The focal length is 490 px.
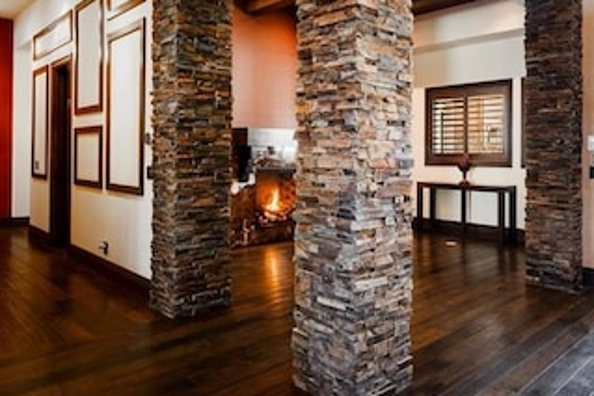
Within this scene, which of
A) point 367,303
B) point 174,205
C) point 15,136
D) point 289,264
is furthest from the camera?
point 15,136

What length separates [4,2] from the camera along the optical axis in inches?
312

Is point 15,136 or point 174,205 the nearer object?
point 174,205

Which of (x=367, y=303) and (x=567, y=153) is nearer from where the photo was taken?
(x=367, y=303)

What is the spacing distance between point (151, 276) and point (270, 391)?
195 cm

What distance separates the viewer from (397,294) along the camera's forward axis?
2.59m

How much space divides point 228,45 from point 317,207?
201 centimetres

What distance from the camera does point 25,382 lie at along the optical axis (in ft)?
10.2

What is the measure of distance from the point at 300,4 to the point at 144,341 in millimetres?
2433

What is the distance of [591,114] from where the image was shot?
4.05 meters

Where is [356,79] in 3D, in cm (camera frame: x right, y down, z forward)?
(30, -58, 232)

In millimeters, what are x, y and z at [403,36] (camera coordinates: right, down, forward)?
(575, -866, 2485)

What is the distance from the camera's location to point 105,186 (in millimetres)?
5421

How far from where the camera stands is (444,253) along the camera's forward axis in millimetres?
5780

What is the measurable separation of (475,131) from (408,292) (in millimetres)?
4853

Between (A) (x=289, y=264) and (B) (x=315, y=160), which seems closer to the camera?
(B) (x=315, y=160)

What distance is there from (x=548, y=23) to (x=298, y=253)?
3233mm

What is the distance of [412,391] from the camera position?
2649 millimetres

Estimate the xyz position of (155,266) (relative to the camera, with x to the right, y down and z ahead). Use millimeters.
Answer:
(-1046, 513, 4205)

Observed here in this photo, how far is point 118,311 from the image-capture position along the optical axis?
430 cm

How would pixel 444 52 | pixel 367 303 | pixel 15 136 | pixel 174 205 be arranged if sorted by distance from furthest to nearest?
1. pixel 15 136
2. pixel 444 52
3. pixel 174 205
4. pixel 367 303

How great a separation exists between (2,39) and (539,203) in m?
8.77

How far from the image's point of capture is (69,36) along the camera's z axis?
636 centimetres
